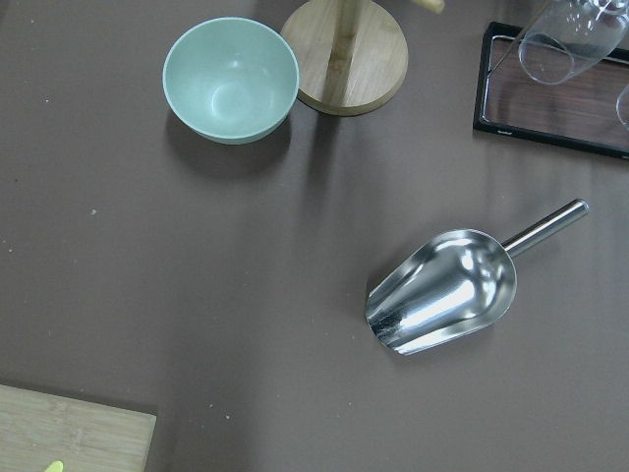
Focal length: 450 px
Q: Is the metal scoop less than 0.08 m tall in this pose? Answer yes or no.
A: Yes.
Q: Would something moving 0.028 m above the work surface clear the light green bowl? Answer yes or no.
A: No.
